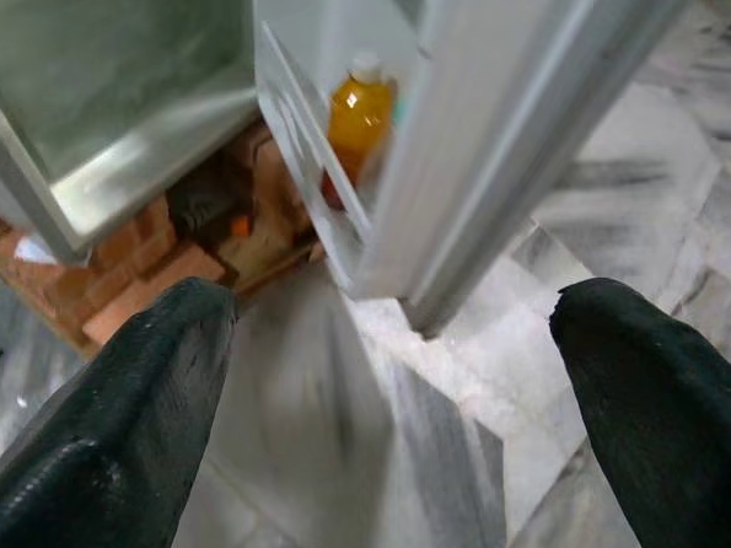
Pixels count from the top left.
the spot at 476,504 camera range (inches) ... 30.7
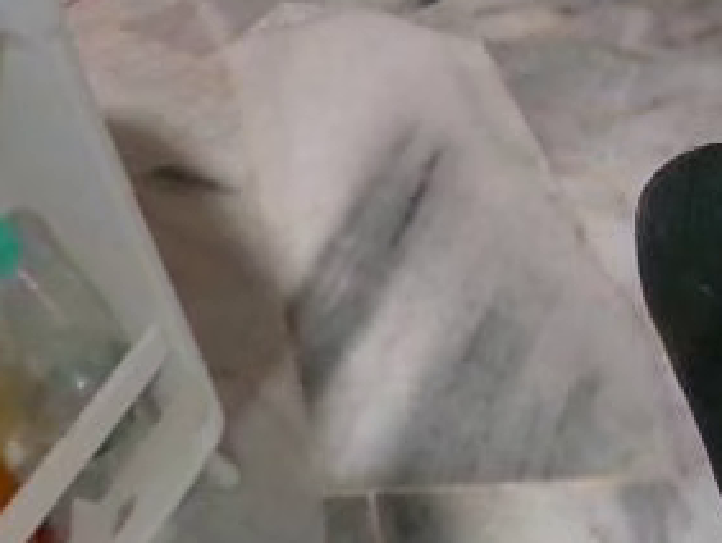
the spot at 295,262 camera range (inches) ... 42.7
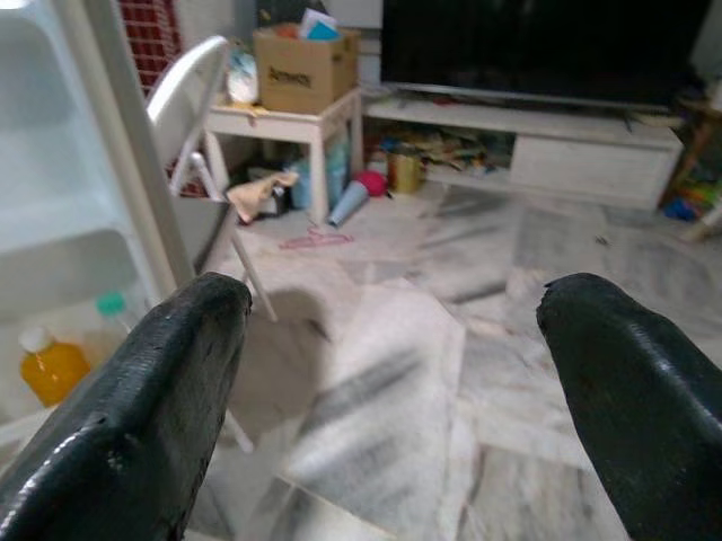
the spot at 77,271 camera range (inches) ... 20.9
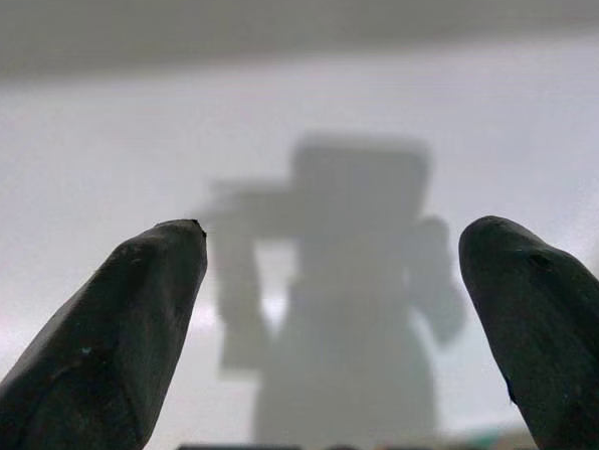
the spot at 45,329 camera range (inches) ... 2.6
